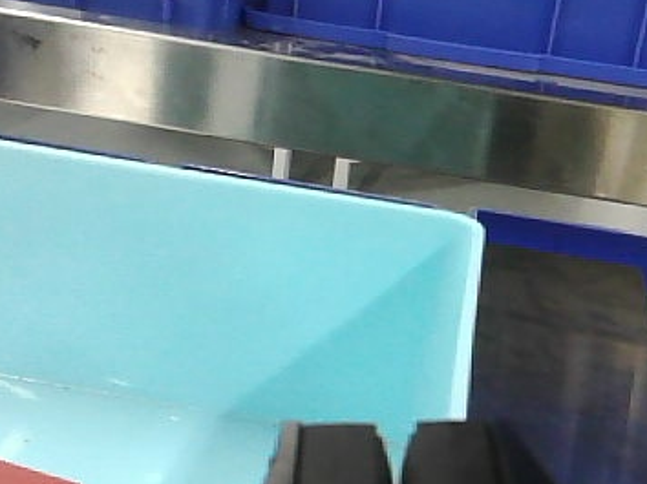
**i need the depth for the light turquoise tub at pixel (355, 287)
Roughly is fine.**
34 centimeters

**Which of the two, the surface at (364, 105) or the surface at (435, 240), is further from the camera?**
the surface at (364, 105)

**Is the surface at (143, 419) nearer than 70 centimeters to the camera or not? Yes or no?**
yes

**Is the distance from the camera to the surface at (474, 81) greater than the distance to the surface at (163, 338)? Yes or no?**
yes

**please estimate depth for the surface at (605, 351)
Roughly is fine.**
47 centimeters

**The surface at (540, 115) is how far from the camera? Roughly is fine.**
53 centimeters

